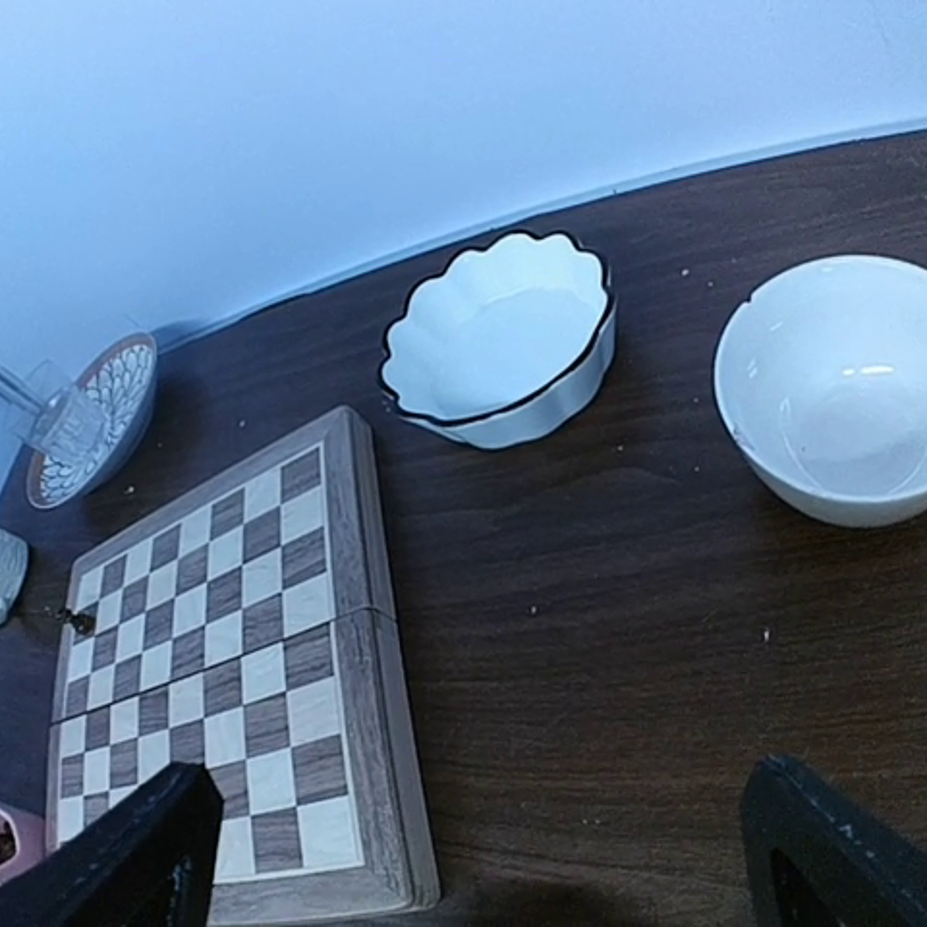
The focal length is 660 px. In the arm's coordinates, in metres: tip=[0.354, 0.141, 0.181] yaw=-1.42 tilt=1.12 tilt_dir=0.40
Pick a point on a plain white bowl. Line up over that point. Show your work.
Plain white bowl: pixel (858, 367)
Where the gripper would land: (684, 839)
Error right in the image ≈ 0.116 m
Error up in the image ≈ 0.171 m
Image right, in the arm's axes = (cos(yaw), sin(yaw)) = (cos(-1.42), sin(-1.42)) = (0.150, -0.989)
Image up, in the arm's axes = (-sin(yaw), cos(yaw)) = (0.989, 0.150)
Move = error right · image right + error up · image up = 0.116 · (0.150, -0.989) + 0.171 · (0.989, 0.150) = (0.187, -0.089) m
New position = tip + move = (0.354, 0.141) + (0.187, -0.089) = (0.541, 0.052) m
Distance to move = √(0.187² + (-0.089)²) = 0.207 m
Lined up before moving (within 0.02 m)? 0.207 ≥ 0.02, so no
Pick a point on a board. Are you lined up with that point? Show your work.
Board: pixel (240, 655)
Where the gripper would land: (684, 839)
Error right in the image ≈ -0.216 m
Error up in the image ≈ 0.104 m
Image right, in the arm's axes = (cos(yaw), sin(yaw)) = (cos(-1.42), sin(-1.42)) = (0.150, -0.989)
Image up, in the arm's axes = (-sin(yaw), cos(yaw)) = (0.989, 0.150)
Move = error right · image right + error up · image up = -0.216 · (0.150, -0.989) + 0.104 · (0.989, 0.150) = (0.070, 0.229) m
New position = tip + move = (0.354, 0.141) + (0.070, 0.229) = (0.424, 0.370) m
Distance to move = √(0.070² + 0.229²) = 0.239 m
Lined up (within 0.02 m)? 0.239 ≥ 0.02, so no
